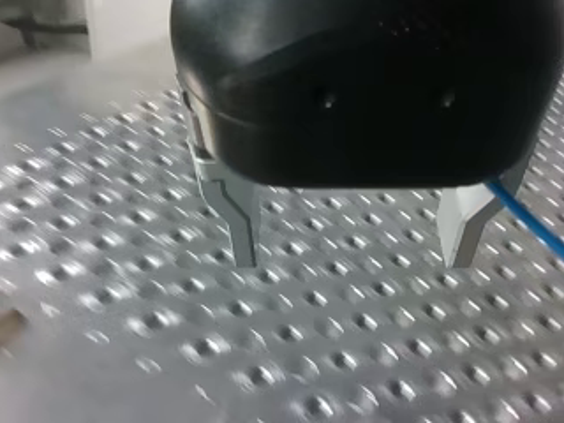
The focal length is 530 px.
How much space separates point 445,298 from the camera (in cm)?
20.2

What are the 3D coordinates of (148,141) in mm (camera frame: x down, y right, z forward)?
(-34, -66, 271)

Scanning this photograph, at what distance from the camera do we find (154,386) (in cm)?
15.9

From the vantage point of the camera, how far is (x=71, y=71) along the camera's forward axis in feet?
1.071

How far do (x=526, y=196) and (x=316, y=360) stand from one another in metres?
0.160

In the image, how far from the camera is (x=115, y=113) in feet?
0.955

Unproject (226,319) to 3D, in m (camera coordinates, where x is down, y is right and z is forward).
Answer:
(0.037, -0.019, 0.183)

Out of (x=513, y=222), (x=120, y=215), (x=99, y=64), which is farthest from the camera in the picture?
(x=99, y=64)

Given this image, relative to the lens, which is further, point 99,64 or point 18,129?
point 99,64

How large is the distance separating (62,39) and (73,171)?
200.8 cm

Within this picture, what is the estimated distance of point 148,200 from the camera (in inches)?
9.15

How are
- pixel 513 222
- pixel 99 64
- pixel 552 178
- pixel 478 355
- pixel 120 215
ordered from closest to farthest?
pixel 478 355 → pixel 120 215 → pixel 513 222 → pixel 552 178 → pixel 99 64

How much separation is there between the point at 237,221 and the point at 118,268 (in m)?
0.066

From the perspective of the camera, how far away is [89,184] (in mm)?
238

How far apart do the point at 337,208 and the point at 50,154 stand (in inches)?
5.26

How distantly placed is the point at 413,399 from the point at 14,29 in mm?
2092

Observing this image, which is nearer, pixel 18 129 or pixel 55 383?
pixel 55 383

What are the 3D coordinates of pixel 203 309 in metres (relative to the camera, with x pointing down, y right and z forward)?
(0.034, -0.027, 0.186)

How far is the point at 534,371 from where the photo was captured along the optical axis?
178 millimetres

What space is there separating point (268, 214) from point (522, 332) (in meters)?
0.112

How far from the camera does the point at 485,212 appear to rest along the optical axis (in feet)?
0.478

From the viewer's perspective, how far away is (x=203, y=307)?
7.35 inches

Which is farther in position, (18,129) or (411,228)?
(18,129)
